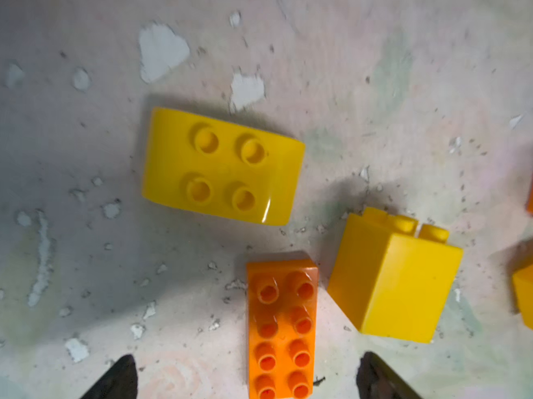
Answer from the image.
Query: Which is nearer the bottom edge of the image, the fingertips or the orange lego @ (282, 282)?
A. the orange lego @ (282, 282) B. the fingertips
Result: B
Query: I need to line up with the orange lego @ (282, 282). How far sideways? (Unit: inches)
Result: Right: 0.7 in.
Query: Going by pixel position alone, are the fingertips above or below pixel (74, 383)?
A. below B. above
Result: B
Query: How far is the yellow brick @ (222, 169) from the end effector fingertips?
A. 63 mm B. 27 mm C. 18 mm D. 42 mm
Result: A
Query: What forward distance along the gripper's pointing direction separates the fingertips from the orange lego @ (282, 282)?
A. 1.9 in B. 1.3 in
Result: B
